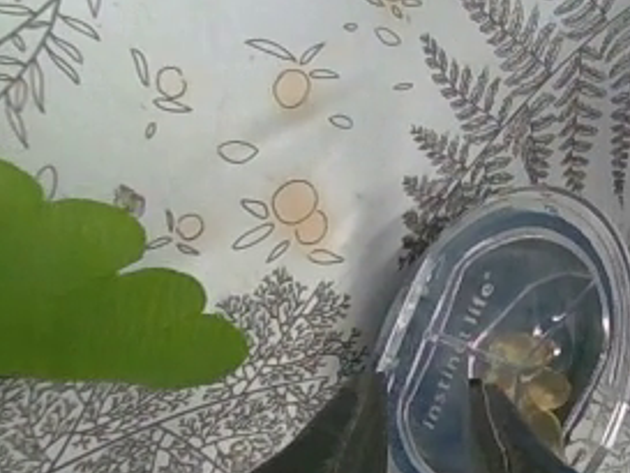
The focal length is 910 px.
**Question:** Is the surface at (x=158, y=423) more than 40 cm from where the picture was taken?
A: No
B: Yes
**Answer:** A: No

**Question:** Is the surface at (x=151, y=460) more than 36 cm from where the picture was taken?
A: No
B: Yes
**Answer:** A: No

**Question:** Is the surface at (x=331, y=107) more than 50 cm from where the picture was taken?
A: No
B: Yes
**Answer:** A: No

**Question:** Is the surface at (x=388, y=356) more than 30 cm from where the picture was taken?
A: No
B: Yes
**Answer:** A: No

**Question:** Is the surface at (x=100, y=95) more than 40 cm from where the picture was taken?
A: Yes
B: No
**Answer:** B: No

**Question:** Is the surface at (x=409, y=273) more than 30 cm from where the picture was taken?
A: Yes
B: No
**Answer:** B: No

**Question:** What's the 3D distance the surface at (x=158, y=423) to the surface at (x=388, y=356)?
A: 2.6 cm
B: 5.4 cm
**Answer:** B: 5.4 cm

